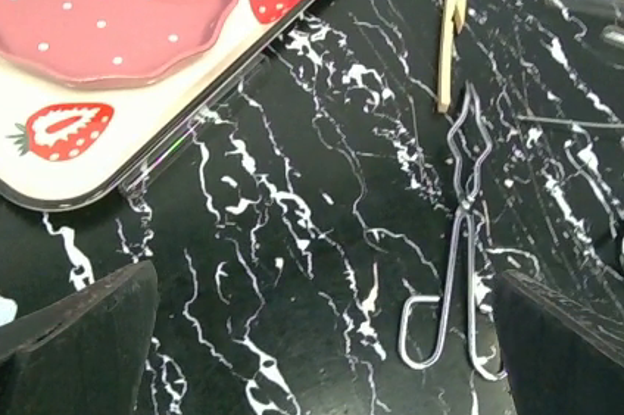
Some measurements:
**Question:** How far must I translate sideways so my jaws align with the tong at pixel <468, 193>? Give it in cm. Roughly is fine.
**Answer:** right 10 centimeters

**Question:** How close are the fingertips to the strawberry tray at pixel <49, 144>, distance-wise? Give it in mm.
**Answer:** around 303 millimeters

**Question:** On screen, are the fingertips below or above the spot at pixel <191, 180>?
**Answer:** below

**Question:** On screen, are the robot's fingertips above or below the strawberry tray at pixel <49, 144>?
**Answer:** below

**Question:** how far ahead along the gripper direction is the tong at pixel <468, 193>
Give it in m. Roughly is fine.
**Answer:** around 0.21 meters

